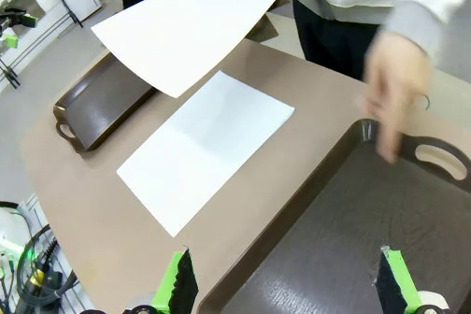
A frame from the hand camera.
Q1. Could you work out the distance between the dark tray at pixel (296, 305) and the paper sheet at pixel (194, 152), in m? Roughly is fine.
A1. 0.32m

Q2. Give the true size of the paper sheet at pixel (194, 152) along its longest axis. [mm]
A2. 294mm

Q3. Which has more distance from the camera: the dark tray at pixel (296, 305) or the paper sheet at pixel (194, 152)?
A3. the paper sheet

